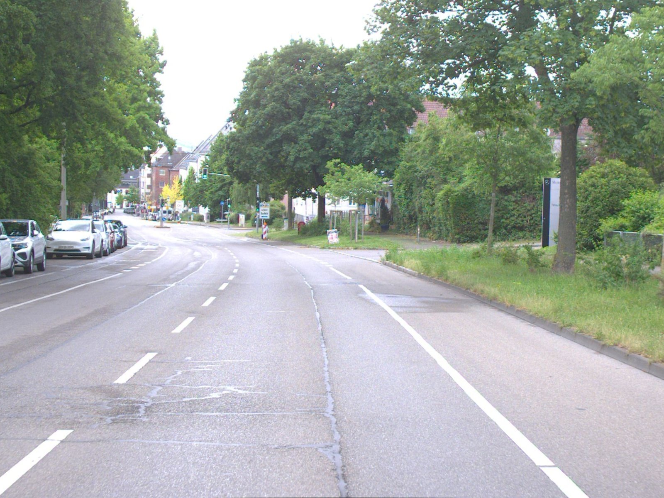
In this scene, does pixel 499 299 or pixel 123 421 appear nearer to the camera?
pixel 123 421

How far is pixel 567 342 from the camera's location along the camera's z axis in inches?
746

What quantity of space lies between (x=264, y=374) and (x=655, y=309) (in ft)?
28.0

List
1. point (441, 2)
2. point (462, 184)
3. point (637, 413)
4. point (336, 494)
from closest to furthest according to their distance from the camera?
point (336, 494) → point (637, 413) → point (441, 2) → point (462, 184)

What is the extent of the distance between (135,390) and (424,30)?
18.4 meters

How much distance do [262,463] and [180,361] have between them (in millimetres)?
6763

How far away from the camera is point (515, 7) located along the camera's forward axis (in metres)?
31.1

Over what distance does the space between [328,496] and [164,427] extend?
304 centimetres

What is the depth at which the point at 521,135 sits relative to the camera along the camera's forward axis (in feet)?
131

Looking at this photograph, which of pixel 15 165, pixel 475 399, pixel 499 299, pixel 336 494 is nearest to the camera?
pixel 336 494

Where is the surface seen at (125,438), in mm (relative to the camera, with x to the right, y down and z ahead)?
(-1460, 1333, 10059)

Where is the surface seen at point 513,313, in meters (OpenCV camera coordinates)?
(3.17, 1.12, 24.86)

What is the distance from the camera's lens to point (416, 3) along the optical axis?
30.2 meters

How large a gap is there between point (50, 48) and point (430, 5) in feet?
50.5

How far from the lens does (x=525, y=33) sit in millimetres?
28668

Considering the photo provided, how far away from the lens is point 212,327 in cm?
2053

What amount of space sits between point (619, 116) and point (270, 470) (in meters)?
19.8

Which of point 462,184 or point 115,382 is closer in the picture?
point 115,382

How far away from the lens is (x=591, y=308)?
2184 centimetres

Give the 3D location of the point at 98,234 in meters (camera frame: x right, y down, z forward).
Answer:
(-9.30, -0.56, 56.67)

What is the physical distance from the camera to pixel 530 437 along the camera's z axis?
34.2 ft

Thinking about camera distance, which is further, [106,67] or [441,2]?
[106,67]

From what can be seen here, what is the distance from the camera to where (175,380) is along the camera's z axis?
1381cm
